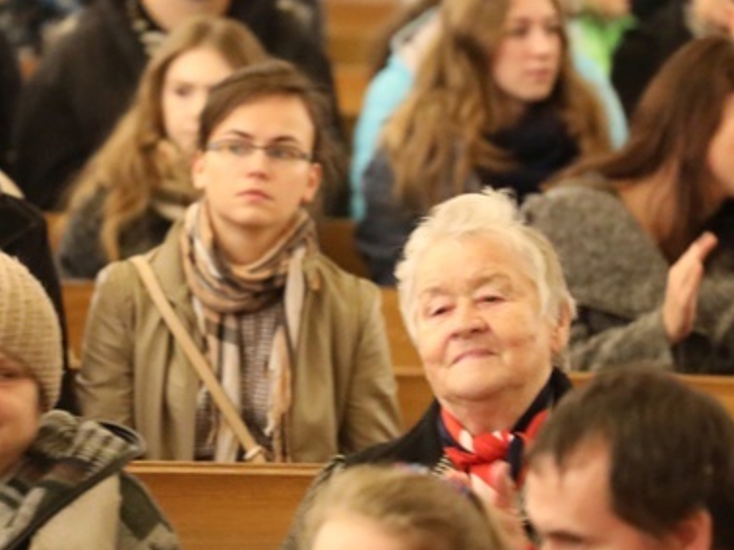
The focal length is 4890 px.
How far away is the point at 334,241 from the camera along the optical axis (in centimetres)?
1192

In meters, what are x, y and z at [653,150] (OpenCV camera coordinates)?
(0.59, -0.26, 10.02)

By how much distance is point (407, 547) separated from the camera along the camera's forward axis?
559cm

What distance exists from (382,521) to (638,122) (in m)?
4.57

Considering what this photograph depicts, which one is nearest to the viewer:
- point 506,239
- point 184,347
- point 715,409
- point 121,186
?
point 715,409

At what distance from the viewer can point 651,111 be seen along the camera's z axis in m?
10.1

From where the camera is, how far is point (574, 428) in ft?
18.8

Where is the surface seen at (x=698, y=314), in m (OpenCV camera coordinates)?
(0.67, 0.08, 9.94)

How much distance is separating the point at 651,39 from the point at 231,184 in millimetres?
5961

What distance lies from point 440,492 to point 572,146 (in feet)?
20.2

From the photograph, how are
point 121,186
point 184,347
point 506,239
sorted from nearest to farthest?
1. point 506,239
2. point 184,347
3. point 121,186

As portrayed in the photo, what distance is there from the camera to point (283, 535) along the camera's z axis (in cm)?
794

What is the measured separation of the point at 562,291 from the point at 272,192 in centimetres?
174

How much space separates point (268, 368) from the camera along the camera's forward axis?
9137 mm

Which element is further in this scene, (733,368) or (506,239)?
(733,368)

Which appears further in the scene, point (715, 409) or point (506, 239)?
point (506, 239)

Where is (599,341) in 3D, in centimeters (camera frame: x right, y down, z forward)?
(46, 13, 963)

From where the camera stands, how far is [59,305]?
9.20m

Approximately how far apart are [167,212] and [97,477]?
395cm

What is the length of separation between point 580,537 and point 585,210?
422 centimetres

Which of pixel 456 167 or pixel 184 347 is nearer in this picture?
pixel 184 347

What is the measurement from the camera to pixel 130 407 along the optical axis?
29.9ft

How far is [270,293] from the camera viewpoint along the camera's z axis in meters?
9.21
